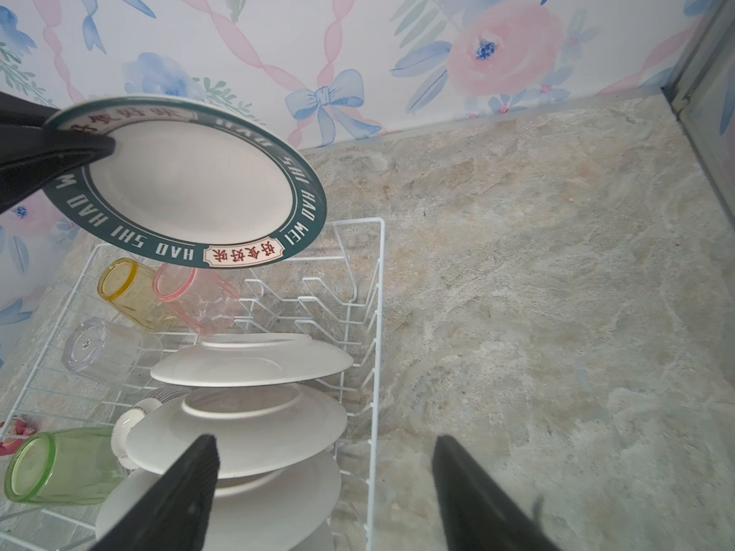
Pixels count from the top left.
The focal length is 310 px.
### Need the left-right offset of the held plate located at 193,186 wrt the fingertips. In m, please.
0.099 m to the left.

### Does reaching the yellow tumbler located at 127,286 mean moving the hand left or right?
Left.

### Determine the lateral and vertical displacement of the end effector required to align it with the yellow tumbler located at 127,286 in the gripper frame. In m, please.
0.261 m to the left, 0.113 m down.

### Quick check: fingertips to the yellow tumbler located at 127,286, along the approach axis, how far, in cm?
30.7 cm.

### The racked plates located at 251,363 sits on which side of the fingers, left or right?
Left.

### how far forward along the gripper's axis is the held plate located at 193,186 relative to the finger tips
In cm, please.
18.3 cm.

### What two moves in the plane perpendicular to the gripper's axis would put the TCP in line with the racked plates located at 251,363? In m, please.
0.057 m to the left, 0.085 m down.

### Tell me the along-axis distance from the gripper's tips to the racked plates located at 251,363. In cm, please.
13.2 cm.

